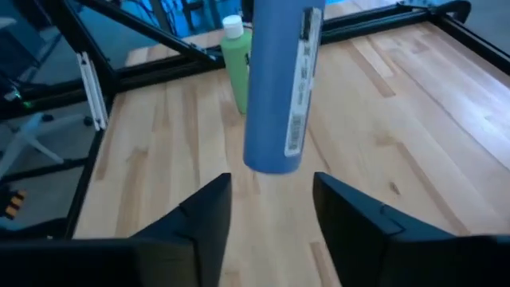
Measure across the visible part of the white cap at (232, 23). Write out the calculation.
True size ≈ 3.3 cm
Edges: (230, 15), (236, 37)
Size in pixels = √((236 - 230)² + (37 - 15)²) = 23 px
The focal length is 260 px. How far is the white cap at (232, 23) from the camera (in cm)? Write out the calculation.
Depth = focal length × true size / size in pixels = 260 × 3.3 / 23 = 37.3 cm
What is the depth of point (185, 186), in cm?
39.2
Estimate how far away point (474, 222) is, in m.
0.29
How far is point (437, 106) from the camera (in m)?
0.41
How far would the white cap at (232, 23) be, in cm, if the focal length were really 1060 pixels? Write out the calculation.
Depth = focal length × true size / size in pixels = 1060 × 3.3 / 23 = 152.1 cm
